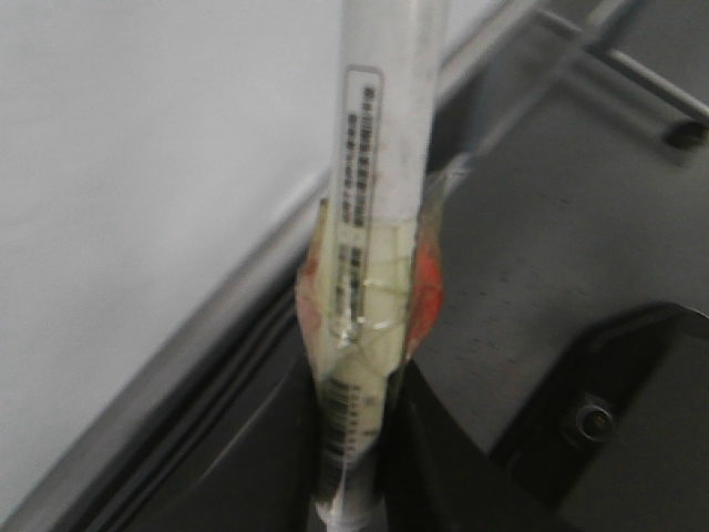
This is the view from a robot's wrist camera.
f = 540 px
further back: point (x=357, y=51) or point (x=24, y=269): point (x=24, y=269)
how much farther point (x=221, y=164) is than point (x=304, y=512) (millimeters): 138
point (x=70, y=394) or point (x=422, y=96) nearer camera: point (x=422, y=96)
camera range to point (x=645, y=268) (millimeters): 1029
